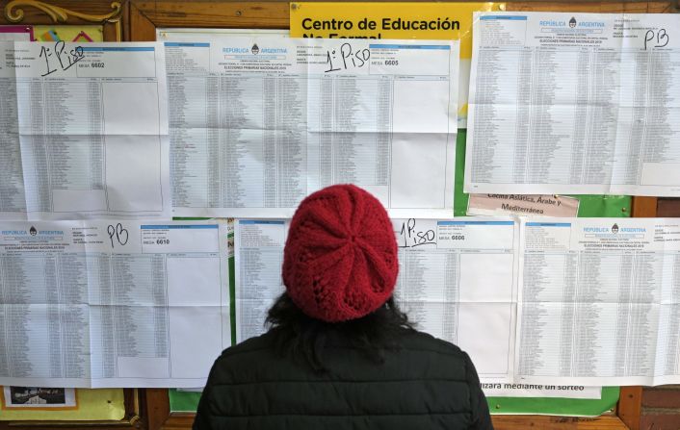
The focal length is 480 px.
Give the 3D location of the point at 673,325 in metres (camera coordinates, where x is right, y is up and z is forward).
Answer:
(0.89, -0.30, 1.27)

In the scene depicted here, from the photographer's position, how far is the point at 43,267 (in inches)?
49.3

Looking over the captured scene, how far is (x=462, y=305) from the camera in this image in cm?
126

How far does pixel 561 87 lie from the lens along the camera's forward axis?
1203 millimetres

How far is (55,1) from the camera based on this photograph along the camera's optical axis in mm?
1191

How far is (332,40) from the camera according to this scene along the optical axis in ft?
3.88

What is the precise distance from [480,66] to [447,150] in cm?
22

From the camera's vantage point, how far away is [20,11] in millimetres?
1199

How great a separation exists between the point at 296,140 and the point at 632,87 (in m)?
0.86

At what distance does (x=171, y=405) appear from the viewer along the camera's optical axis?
1295 millimetres

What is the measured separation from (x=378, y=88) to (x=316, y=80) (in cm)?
16

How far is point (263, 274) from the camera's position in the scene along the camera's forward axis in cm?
125

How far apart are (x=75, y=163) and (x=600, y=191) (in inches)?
53.3

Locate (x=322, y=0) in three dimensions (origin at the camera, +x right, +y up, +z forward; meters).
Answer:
(-0.04, 0.54, 1.20)

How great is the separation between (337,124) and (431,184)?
0.29m

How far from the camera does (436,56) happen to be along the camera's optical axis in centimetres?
119

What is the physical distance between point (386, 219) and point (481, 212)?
0.63m

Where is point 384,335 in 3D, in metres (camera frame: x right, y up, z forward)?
(0.07, -0.18, 0.70)
